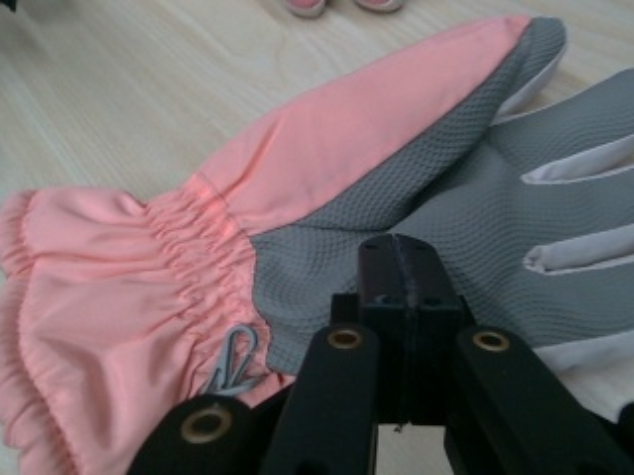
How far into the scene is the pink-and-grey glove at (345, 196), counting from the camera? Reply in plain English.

12.8 centimetres, roughly.

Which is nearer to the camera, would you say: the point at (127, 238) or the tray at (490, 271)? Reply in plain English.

I can't spot any tray.

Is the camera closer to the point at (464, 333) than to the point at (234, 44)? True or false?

true

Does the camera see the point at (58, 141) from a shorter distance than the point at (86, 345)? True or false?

false

